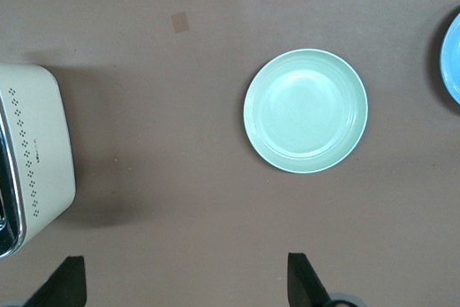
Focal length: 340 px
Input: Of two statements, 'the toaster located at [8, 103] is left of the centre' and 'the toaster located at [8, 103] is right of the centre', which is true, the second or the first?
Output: the first
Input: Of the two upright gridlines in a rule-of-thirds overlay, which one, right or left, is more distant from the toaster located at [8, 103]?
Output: right
